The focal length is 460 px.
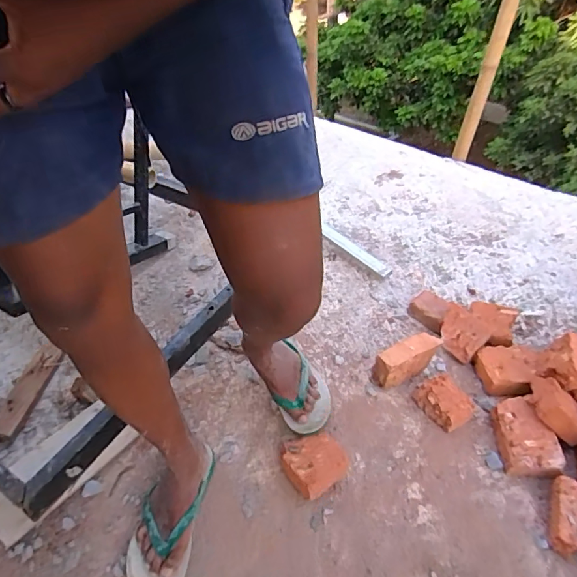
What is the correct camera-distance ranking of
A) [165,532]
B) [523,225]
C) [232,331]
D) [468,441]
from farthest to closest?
[523,225] > [232,331] > [468,441] > [165,532]

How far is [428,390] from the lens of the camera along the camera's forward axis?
105.5 cm

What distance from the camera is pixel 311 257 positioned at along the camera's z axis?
518 mm

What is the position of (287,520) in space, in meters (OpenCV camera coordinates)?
(-0.004, 0.428, 0.892)

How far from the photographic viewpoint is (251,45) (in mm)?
419

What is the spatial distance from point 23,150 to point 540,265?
4.654ft

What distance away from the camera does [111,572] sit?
0.82 m

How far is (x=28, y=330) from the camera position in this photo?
46.74 inches

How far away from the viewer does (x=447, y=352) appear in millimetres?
1163

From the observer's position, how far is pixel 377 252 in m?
1.47

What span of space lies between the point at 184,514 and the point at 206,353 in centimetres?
40.1

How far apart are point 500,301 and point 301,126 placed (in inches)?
41.09

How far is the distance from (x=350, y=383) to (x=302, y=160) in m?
0.74

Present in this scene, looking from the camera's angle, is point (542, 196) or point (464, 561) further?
point (542, 196)

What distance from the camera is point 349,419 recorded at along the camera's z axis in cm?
104.1

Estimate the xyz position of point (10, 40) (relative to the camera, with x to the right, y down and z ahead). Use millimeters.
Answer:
(-205, -182, 322)

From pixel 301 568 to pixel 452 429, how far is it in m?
0.41

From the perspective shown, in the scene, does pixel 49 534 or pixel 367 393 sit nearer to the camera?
pixel 49 534

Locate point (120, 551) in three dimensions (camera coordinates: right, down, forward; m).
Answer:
(-0.298, 0.464, 0.842)

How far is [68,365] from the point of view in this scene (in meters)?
1.12

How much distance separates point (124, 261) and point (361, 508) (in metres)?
0.65

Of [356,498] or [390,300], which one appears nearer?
[356,498]

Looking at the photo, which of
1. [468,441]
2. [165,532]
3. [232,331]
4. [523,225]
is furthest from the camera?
[523,225]
